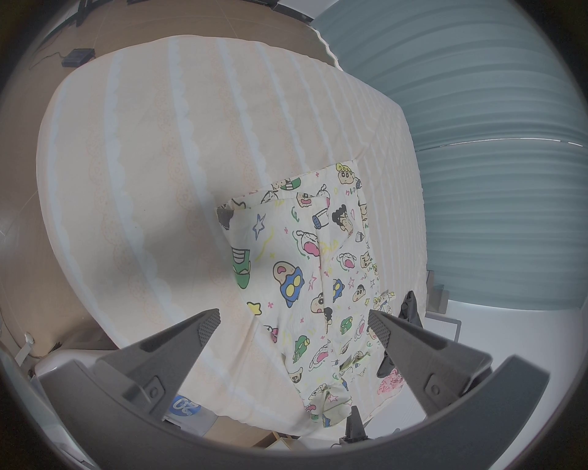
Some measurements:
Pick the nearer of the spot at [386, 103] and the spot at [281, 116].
spot at [281, 116]
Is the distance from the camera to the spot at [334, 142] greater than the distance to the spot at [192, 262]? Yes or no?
yes
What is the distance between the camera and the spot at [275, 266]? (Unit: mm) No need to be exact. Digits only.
183
